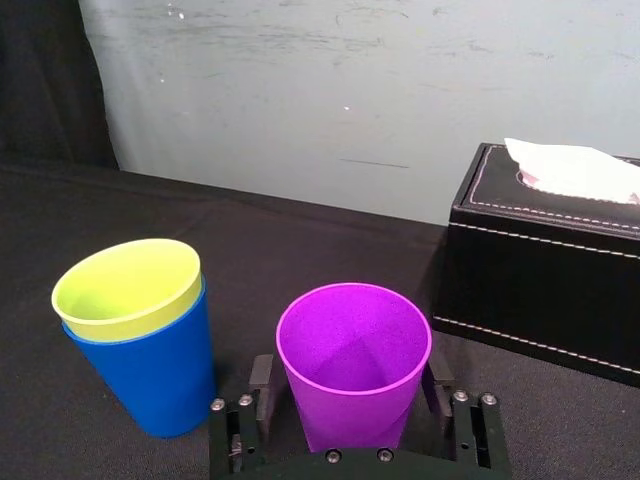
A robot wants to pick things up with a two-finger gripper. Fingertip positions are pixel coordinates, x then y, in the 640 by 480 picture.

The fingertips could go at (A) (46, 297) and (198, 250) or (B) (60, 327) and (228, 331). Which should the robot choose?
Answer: B

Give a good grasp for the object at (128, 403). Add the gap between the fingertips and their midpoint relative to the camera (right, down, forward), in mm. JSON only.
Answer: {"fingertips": [[49, 360], [227, 292]], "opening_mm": 84, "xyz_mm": [-87, 38, 193]}

